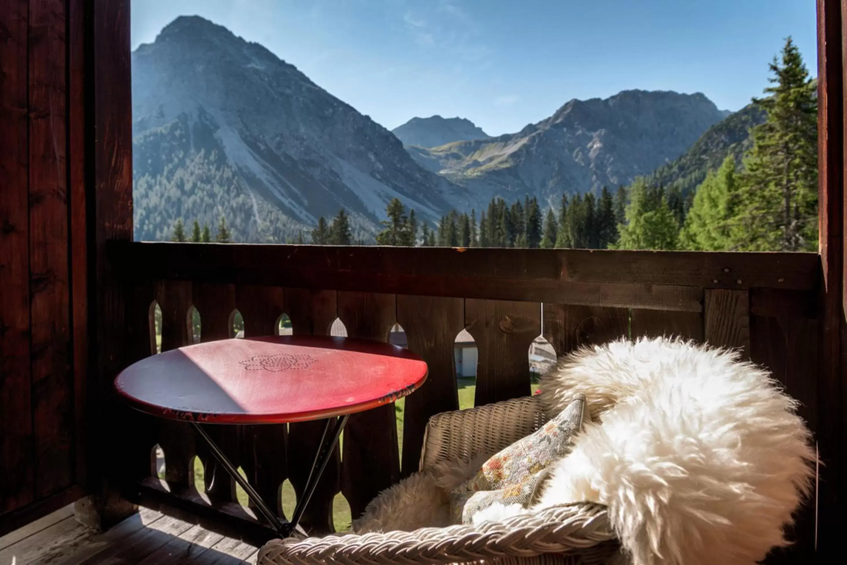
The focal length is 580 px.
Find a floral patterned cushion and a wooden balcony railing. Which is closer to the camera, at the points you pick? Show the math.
Floral patterned cushion: pixel (519, 466), depth ≈ 123.9 cm
Wooden balcony railing: pixel (434, 324), depth ≈ 177.9 cm
Depths: 123.9 < 177.9
Closer: floral patterned cushion
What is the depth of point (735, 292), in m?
1.40
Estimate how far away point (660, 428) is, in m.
0.96
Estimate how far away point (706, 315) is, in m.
1.43
